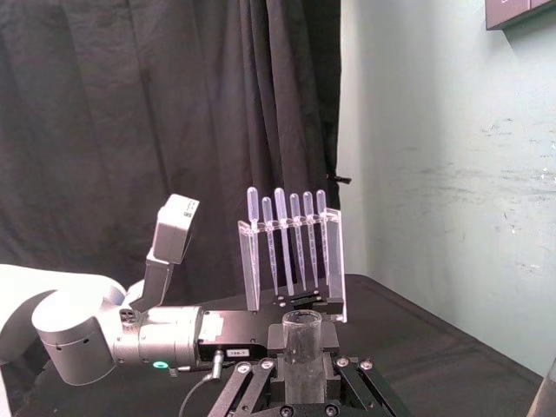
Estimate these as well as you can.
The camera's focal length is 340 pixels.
quick check: the surface at column 467, row 49 or the surface at column 408, row 336 closer to cam?
The surface at column 408, row 336

Distance from camera to the surface at column 96, row 197: does it exceed 500 millimetres? Answer yes or no.
Yes

How far is it from the surface at column 408, row 336 over to the surface at column 103, row 404, in millimeters? No need to be exact. Say it as you would aloud.
Four hundred twenty-eight millimetres

Is the camera closer to the surface at column 128, row 240 than to the surface at column 103, row 404? Answer yes or no.
No

